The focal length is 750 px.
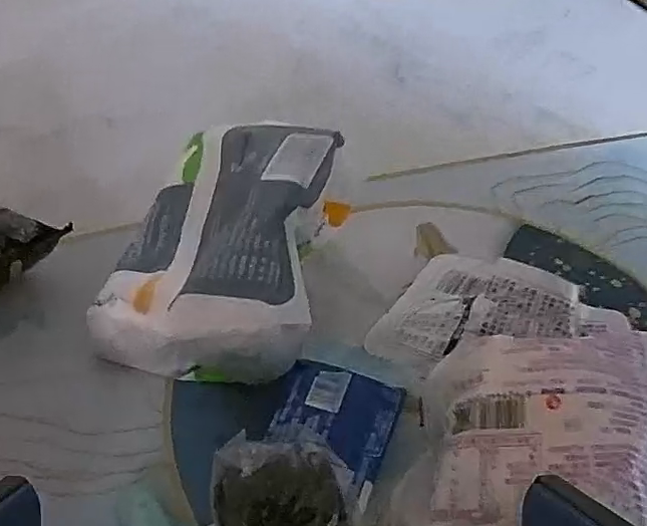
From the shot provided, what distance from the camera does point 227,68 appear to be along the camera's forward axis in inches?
17.87

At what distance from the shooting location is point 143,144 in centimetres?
38.8

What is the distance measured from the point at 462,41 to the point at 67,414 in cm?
39.7

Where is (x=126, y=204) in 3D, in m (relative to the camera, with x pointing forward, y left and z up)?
(0.349, 0.093, 0.029)

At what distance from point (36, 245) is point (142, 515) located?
123 mm

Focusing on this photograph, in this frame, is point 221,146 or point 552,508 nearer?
point 552,508

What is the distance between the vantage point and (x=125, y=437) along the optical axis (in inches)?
10.08

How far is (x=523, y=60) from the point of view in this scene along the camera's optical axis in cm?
51.8

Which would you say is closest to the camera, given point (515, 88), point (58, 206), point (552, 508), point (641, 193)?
point (552, 508)

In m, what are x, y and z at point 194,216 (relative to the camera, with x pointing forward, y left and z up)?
(0.297, 0.051, 0.019)

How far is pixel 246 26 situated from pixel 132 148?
0.536 feet

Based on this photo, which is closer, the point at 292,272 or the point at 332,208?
the point at 292,272

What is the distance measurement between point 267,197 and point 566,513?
177mm

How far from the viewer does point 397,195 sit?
0.380m

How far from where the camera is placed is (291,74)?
45.8 centimetres

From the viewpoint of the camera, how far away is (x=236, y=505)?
0.202m

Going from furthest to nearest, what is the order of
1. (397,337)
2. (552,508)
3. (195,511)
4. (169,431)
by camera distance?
(397,337)
(169,431)
(195,511)
(552,508)

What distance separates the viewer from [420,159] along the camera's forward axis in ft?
1.335

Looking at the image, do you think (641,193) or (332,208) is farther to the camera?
(641,193)

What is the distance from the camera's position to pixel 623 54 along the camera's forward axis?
1.844 ft

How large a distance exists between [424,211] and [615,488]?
18.7cm

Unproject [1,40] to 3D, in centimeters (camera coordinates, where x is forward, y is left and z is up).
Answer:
(46.0, 21.5, 15.3)

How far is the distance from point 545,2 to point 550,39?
0.082 meters
